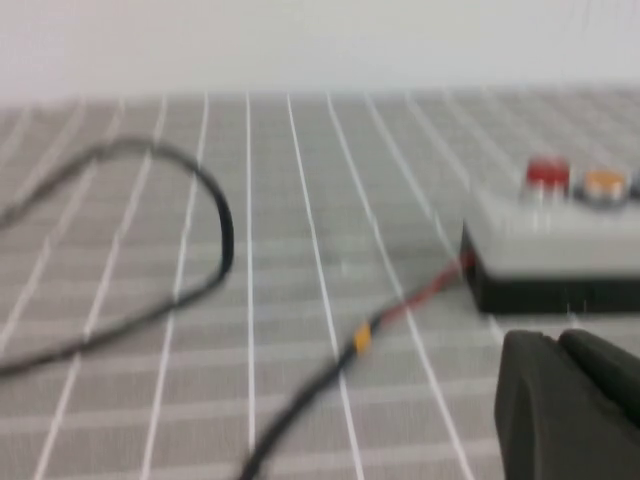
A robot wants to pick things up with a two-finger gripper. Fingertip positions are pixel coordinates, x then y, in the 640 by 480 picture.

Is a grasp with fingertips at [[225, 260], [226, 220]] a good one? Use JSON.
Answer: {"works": false, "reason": "too_narrow"}

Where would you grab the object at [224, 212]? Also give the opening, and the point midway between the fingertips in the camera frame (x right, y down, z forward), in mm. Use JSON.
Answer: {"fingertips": [[201, 242], [250, 238]], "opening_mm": 33, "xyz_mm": [-60, -5, 411]}

